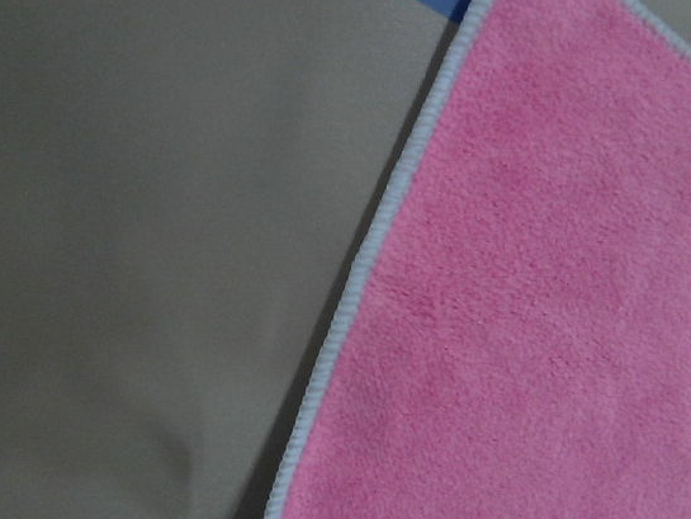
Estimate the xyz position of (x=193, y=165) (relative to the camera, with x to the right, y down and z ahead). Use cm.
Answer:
(-4.3, -2.7, 16.5)

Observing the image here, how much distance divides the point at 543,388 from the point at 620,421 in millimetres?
38

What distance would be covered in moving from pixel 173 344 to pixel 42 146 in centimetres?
6.4

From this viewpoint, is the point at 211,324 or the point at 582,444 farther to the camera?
the point at 582,444

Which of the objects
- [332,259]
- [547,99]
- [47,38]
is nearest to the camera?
[47,38]

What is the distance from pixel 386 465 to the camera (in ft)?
0.62

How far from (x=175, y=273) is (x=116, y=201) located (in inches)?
1.01

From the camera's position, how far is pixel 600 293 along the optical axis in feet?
0.70

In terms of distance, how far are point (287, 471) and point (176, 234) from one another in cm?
7.8

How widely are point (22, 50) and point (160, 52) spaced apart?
0.114 ft

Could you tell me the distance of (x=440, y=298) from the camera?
193 mm

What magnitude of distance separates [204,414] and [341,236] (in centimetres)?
6.7

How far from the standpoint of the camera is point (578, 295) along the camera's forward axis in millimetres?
211

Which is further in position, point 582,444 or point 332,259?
point 582,444

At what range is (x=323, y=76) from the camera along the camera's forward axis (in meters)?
0.18

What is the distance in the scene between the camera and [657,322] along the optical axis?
22.5 centimetres

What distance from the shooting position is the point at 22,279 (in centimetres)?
15.2

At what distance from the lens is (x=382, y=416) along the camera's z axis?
188 millimetres

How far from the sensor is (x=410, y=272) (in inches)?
7.42

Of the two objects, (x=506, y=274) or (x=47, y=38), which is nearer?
(x=47, y=38)

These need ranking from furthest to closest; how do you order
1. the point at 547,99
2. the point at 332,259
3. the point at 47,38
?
the point at 547,99 → the point at 332,259 → the point at 47,38

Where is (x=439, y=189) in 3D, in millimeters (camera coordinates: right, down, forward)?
(30, -22, 190)

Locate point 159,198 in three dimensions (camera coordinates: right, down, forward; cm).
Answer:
(-5.2, -1.7, 16.3)
